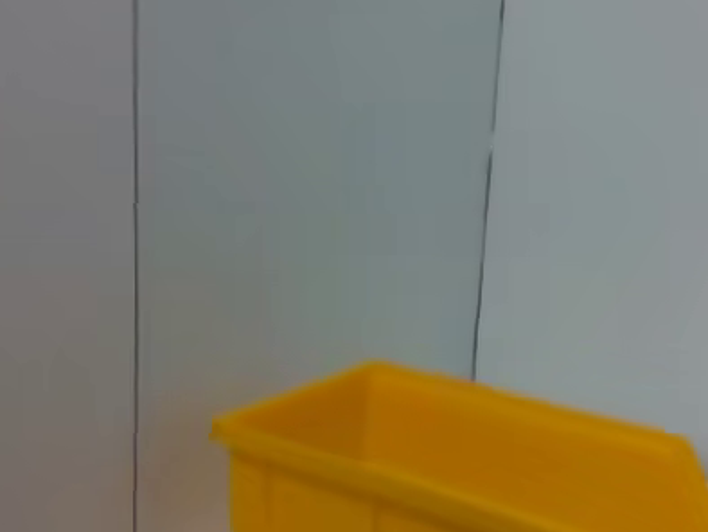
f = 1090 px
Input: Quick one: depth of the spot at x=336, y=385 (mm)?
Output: 585 mm
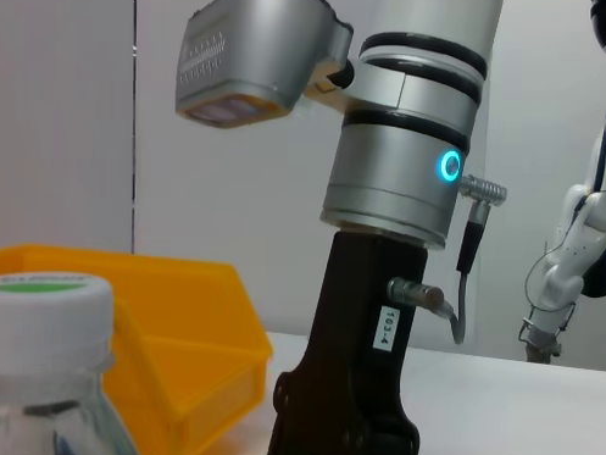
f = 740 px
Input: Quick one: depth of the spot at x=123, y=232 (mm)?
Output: 839 mm
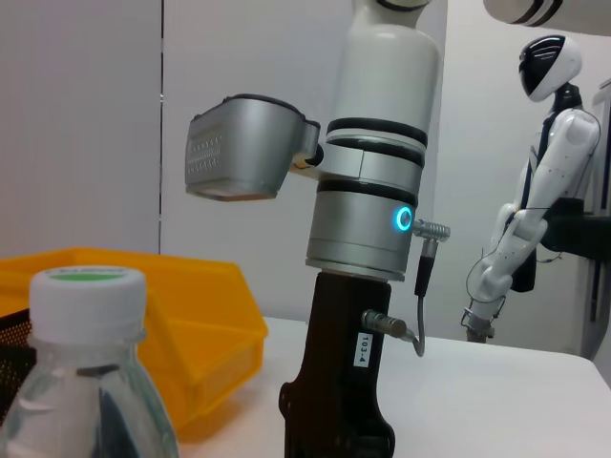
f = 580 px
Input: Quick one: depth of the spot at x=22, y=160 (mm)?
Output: 589 mm
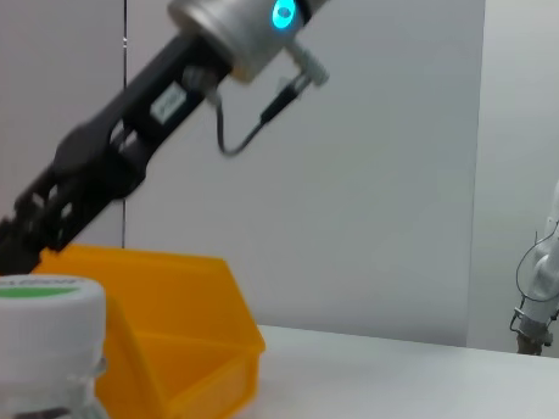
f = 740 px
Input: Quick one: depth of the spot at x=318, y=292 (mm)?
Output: 809 mm
